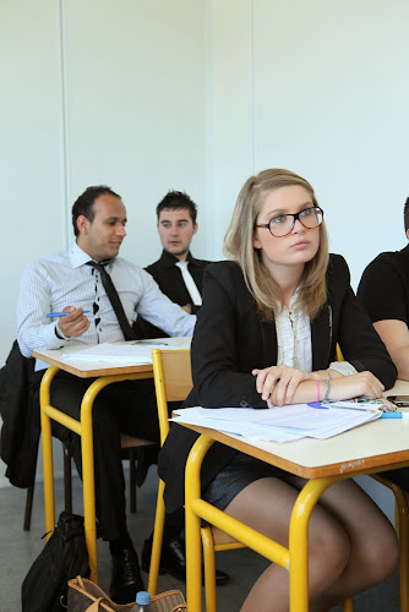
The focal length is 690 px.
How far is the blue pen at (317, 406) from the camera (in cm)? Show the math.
Opposite edges: (306, 405), (328, 406)
Real size across the line of sight ≈ 4.4 cm
Size in pixels = sqrt((328 - 306)^2 + (406 - 405)^2) = 22 px
Distance = focal length * real size / size in pixels = 690 * 4.4 / 22 = 138.0 cm
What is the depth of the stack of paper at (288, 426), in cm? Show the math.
Opposite edges: (171, 420), (381, 414)
Real size across the line of sight ≈ 39.1 cm
Size in pixels = sqrt((381 - 171)^2 + (420 - 414)^2) = 210 px
Distance = focal length * real size / size in pixels = 690 * 39.1 / 210 = 128.5 cm
